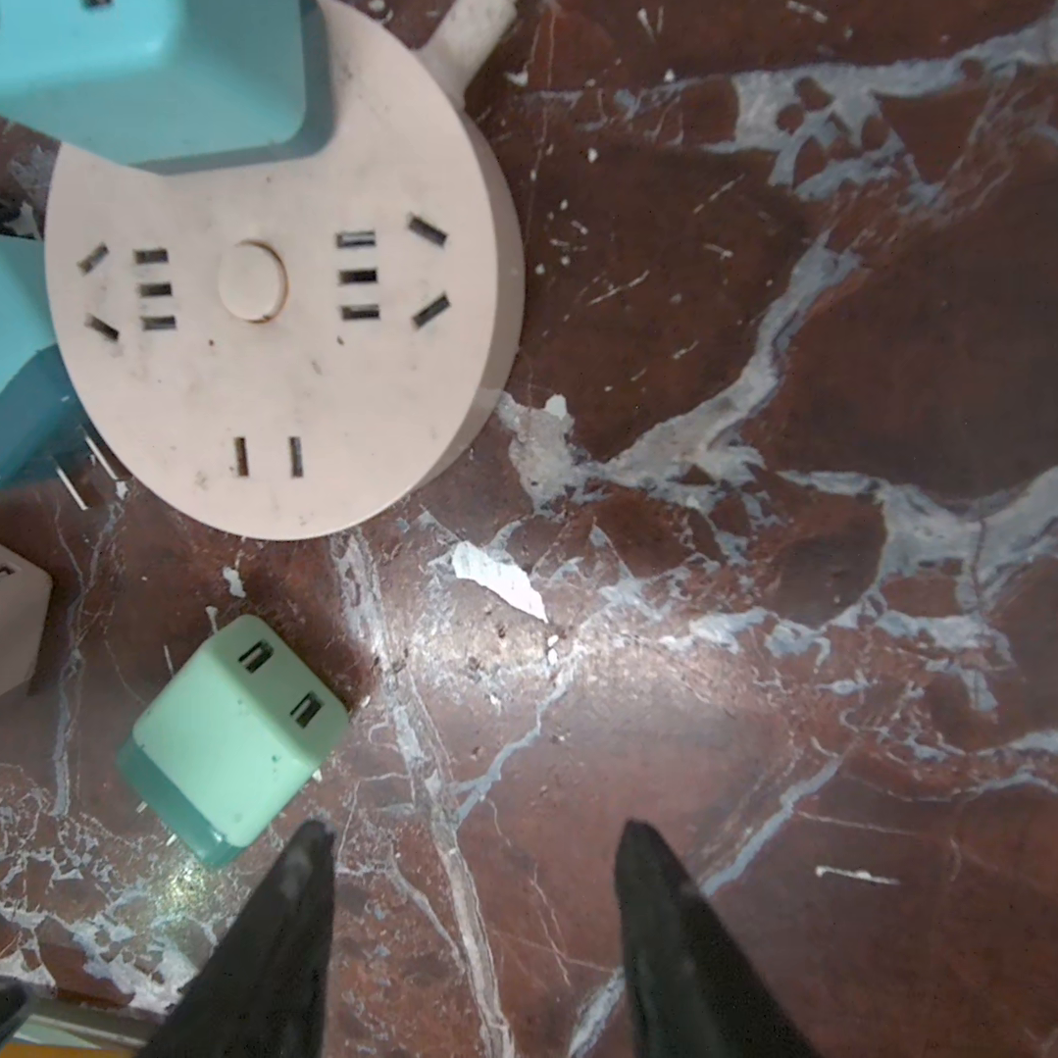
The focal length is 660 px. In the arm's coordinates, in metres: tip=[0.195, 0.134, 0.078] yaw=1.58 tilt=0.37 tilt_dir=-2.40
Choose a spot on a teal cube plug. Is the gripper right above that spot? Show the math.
Teal cube plug: pixel (232, 736)
Where the gripper would land: (548, 636)
Error right in the picture ~ -0.072 m
Error up in the picture ~ -0.020 m
Picture right, in the arm's axes = (cos(yaw), sin(yaw)) = (cos(1.58), sin(1.58)) = (-0.009, 1.000)
Picture up, in the arm's axes = (-sin(yaw), cos(yaw)) = (-1.000, -0.009)
Move = error right * picture right + error up * picture up = -0.072 * (-0.009, 1.000) + (-0.020) * (-1.000, -0.009) = (0.021, -0.072) m
Goal = tip + move = (0.195, 0.134) + (0.021, -0.072) = (0.216, 0.062) m
Distance to move = sqrt(0.021**2 + (-0.072)**2) = 0.075 m
Lined up (within 0.02 m)? 0.075 >= 0.02, so no
